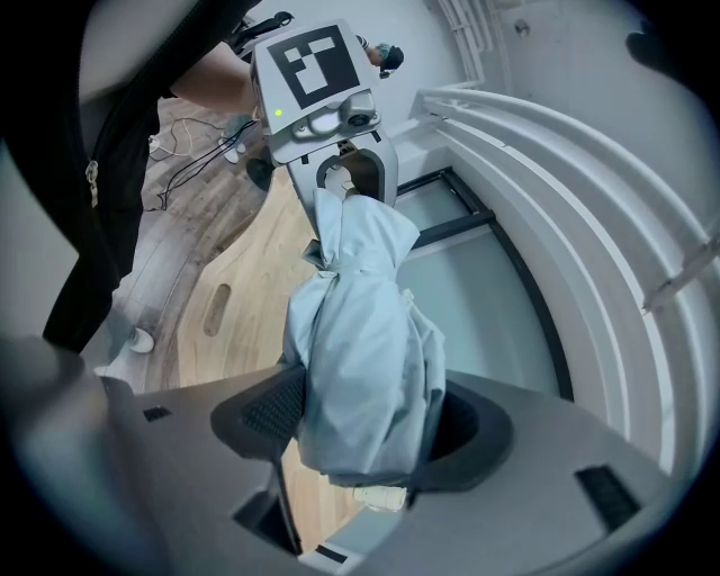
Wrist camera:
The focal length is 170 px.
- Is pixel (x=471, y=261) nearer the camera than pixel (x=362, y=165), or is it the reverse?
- Pixel (x=362, y=165).
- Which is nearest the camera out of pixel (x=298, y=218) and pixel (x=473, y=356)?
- Pixel (x=298, y=218).
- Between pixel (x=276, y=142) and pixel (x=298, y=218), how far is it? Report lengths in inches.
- 23.0 inches.
